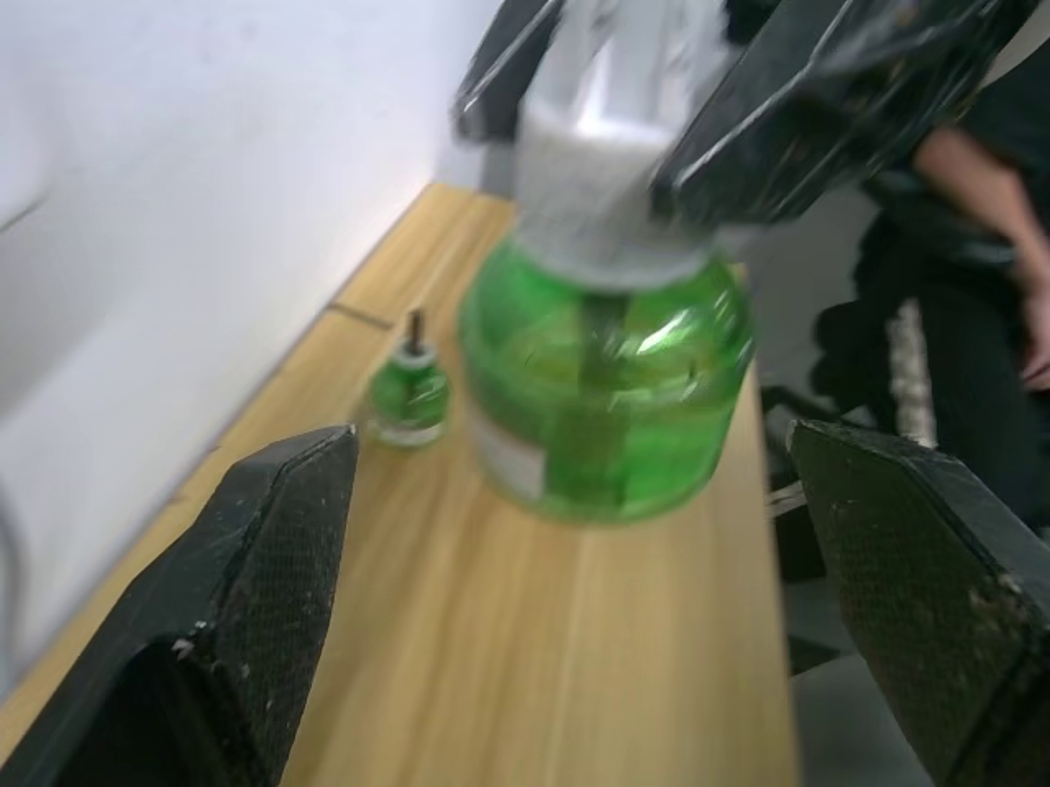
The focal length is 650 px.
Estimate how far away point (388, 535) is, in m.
0.30
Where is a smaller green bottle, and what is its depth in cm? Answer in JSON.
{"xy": [404, 399], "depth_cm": 33.6}
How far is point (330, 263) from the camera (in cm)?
40.0
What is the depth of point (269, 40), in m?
0.27
